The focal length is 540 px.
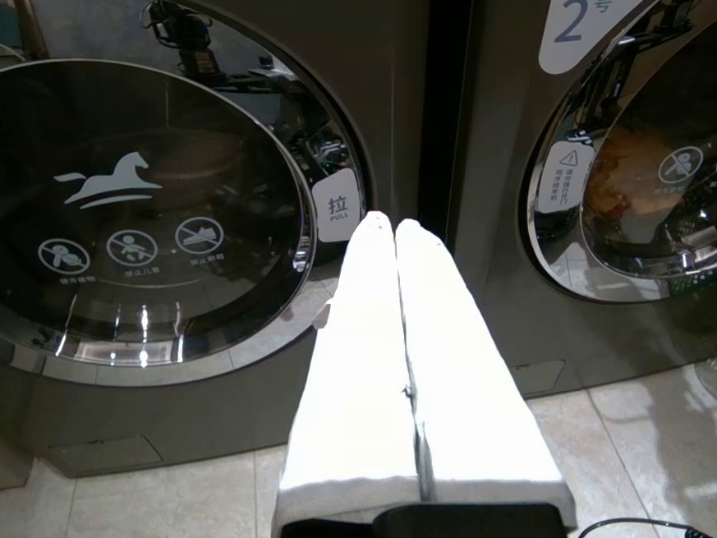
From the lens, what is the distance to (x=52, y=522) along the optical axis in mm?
949

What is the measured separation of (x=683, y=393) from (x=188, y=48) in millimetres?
1089

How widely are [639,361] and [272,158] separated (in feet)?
2.76

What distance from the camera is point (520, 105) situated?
1.863 ft

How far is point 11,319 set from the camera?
65.2 cm

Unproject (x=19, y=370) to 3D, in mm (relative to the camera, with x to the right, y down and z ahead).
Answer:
(-461, 138, 721)

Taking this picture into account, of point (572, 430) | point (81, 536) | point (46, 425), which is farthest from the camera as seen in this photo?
point (572, 430)

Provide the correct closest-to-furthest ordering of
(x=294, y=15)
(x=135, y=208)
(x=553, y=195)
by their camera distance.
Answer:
(x=294, y=15) → (x=135, y=208) → (x=553, y=195)

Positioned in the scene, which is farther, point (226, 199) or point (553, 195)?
point (553, 195)

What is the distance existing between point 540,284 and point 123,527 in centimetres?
81.8

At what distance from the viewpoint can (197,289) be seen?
2.214ft

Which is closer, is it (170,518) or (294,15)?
(294,15)

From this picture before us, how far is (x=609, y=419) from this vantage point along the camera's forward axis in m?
1.05

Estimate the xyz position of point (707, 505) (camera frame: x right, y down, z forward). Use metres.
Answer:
(0.593, 0.403, 0.936)

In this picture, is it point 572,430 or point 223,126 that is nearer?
point 223,126

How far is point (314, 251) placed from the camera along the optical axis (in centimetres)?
65.8

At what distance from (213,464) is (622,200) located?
2.693 ft

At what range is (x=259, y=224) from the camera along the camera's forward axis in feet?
2.04

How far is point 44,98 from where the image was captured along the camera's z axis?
0.47 meters

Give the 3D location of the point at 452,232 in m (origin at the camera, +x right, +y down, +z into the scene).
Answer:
(0.123, -0.049, 0.728)

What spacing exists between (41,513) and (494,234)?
0.93 meters

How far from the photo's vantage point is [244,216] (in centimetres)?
61.0

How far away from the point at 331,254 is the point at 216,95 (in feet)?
0.79
